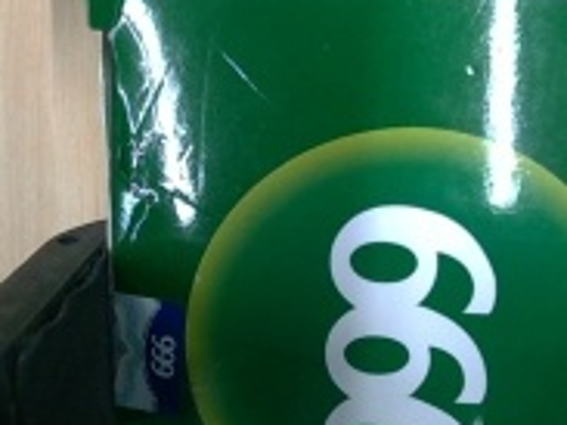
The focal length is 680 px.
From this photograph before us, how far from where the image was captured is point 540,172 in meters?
0.076

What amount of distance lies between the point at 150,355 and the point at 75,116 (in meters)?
0.204

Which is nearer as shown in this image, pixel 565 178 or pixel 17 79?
pixel 565 178

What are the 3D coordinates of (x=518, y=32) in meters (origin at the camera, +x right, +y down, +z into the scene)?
(0.026, -0.020, 0.073)

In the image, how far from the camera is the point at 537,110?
0.245ft

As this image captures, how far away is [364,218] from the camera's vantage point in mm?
79

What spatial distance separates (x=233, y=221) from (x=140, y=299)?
0.016 metres

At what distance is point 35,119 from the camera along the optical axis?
271 millimetres

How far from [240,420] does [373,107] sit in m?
0.042

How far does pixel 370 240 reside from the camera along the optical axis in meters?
0.079

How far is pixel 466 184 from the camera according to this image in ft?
0.251

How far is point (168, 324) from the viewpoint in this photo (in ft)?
0.278

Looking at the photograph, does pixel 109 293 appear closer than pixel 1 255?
Yes

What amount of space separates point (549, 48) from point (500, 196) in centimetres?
1.8

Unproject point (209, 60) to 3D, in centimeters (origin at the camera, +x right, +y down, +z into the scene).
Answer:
(-0.8, -1.7, 7.8)

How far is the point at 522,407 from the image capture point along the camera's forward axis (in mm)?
81

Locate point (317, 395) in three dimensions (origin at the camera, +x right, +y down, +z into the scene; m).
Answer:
(0.004, 0.023, 0.083)

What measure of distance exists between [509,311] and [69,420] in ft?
0.170

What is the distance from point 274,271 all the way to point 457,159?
25 millimetres

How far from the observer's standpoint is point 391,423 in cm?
8.3

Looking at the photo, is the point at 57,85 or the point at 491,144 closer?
the point at 491,144
